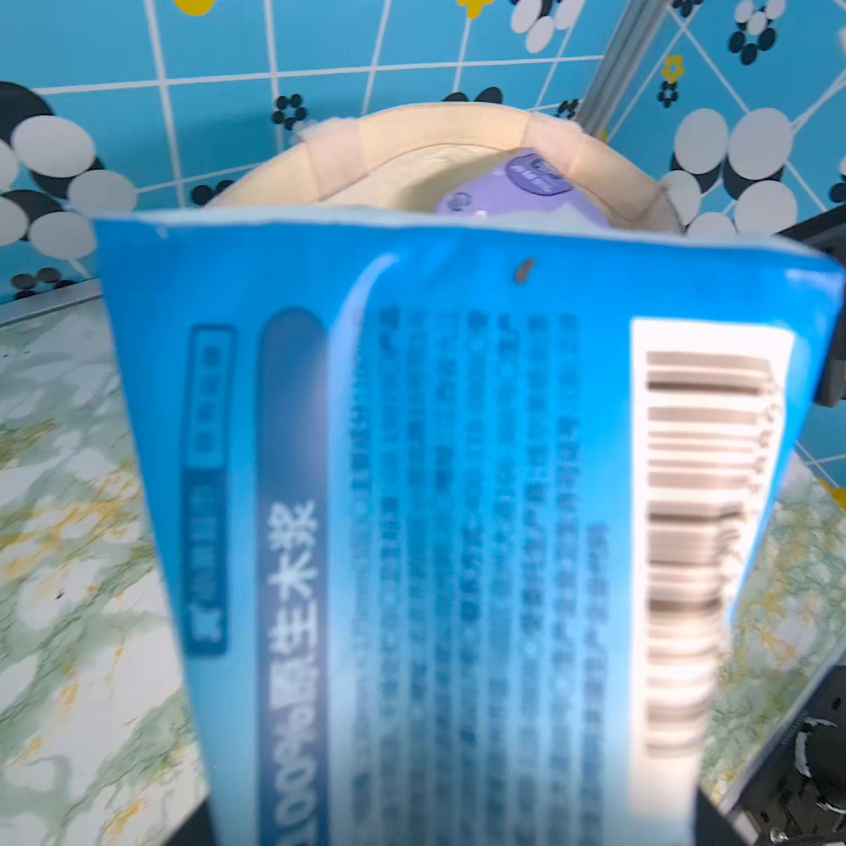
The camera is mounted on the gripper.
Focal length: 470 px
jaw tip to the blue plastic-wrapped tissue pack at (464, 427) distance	0.064 m
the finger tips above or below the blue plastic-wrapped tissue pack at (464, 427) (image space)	below
